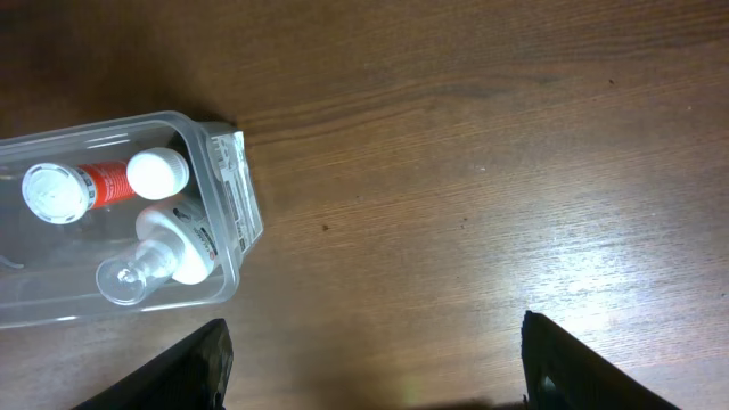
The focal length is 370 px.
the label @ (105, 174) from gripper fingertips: 21.0 centimetres
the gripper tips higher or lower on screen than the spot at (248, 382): higher
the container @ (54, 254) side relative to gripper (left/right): left
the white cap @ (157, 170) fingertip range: 18.3 centimetres
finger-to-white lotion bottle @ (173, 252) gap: 18.9 centimetres
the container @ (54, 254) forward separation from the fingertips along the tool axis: 24.5 centimetres
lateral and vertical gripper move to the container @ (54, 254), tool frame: left: 31.6 centimetres / down: 13.2 centimetres
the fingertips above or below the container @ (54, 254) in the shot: below
